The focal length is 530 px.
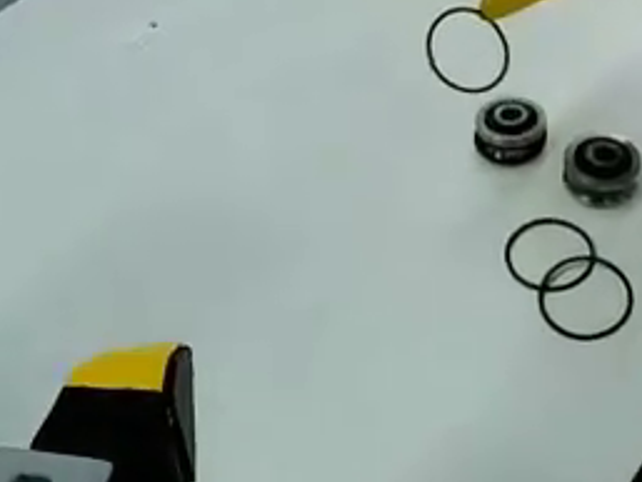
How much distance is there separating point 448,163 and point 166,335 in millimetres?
190

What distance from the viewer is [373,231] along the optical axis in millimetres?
285

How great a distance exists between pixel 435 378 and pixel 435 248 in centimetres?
7.1

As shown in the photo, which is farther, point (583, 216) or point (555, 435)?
point (583, 216)

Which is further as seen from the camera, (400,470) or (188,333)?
(188,333)

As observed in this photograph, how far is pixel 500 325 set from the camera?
0.747 feet

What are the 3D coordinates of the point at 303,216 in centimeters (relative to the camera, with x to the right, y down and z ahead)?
(-1.0, -1.4, 30.7)

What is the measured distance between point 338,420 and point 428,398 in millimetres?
40

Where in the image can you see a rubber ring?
(470,88)

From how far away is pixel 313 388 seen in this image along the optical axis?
0.24 meters

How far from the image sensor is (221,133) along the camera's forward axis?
380mm

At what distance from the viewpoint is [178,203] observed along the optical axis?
0.34 meters

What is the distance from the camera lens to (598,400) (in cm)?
19.1

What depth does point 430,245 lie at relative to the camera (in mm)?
267

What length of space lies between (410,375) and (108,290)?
7.55 inches

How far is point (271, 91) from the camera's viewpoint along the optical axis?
399mm

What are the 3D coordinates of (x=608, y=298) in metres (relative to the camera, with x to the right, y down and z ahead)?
(0.127, 0.031, 0.216)

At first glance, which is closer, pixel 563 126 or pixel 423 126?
pixel 563 126
